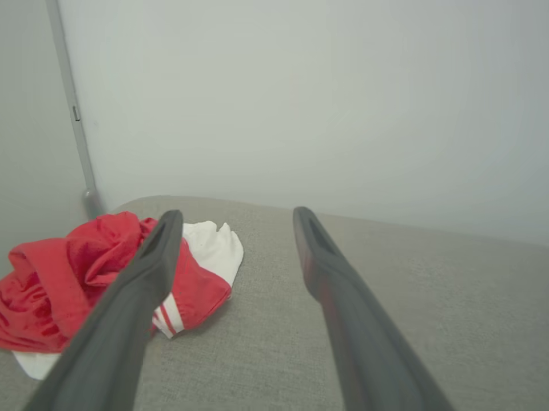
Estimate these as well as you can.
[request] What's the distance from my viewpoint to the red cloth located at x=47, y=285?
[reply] 197mm
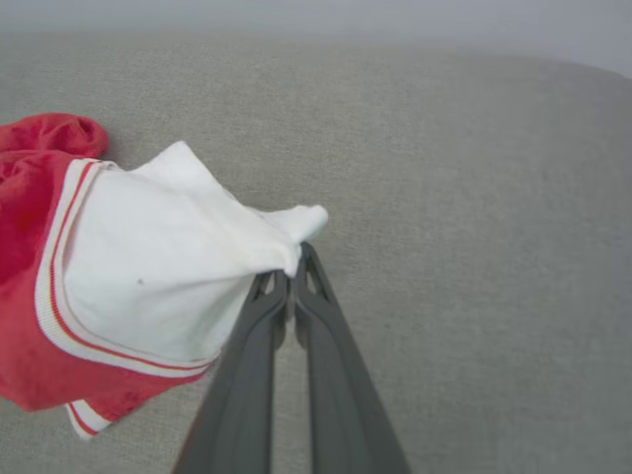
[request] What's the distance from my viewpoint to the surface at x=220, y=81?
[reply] 294mm
